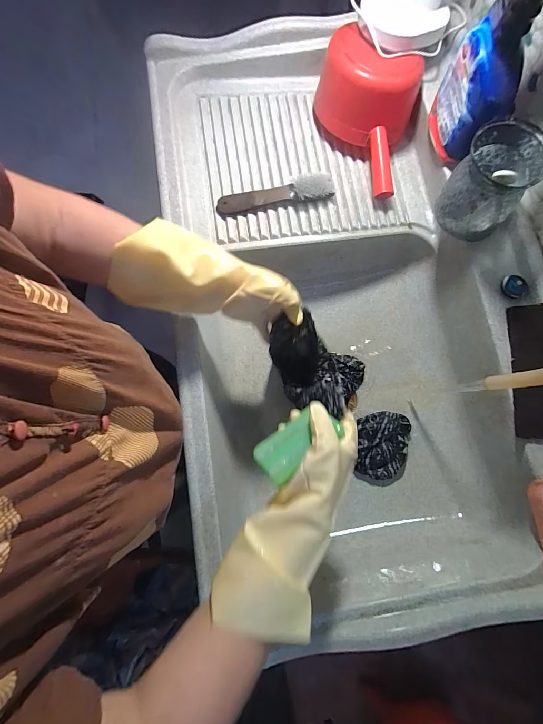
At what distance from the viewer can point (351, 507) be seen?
601 mm

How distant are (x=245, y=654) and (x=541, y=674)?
1.906 ft

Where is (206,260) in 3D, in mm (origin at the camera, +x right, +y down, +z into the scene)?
(-78, -131, 424)

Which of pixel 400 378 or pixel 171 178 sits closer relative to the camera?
pixel 171 178

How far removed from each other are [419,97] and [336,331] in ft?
1.451

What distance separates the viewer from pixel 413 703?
47.7 cm

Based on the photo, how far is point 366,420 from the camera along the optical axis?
1.982 feet

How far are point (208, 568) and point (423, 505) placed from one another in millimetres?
391

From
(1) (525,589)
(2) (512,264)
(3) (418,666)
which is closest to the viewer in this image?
(1) (525,589)

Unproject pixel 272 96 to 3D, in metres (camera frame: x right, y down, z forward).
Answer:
(0.010, -0.517, 0.624)

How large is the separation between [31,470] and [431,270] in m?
0.648

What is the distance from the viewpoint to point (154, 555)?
0.802 m

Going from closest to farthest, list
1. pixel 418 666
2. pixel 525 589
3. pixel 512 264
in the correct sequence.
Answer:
pixel 525 589 → pixel 512 264 → pixel 418 666

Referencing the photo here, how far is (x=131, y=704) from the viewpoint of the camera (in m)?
0.256

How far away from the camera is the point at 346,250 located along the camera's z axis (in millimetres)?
596

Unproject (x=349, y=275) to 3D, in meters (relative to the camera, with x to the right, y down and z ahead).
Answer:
(0.167, -0.180, 0.647)

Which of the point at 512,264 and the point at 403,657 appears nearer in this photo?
the point at 512,264

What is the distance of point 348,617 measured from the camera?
0.412 meters

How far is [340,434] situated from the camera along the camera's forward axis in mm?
387

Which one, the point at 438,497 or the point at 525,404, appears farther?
the point at 438,497

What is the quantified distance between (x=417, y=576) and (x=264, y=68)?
2.973 feet

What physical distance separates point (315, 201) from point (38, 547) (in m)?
0.579

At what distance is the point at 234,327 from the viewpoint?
26.07 inches
